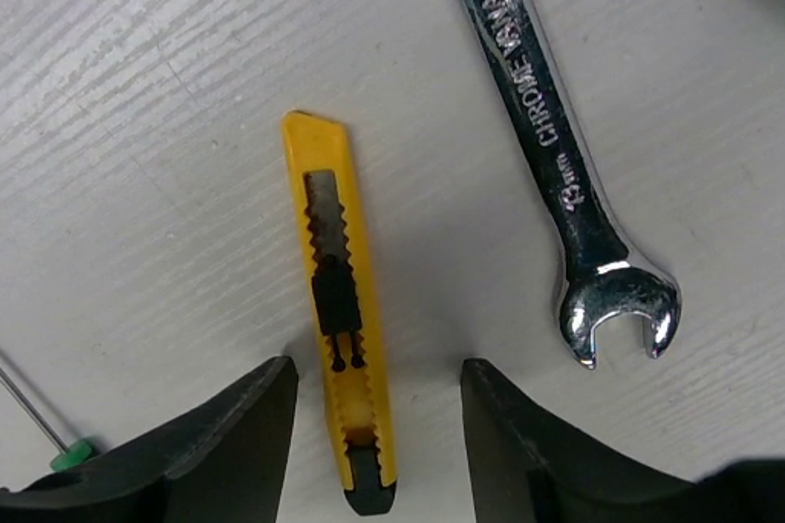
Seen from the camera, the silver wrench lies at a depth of 0.13 m.
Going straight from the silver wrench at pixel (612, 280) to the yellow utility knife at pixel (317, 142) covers 0.07 m.
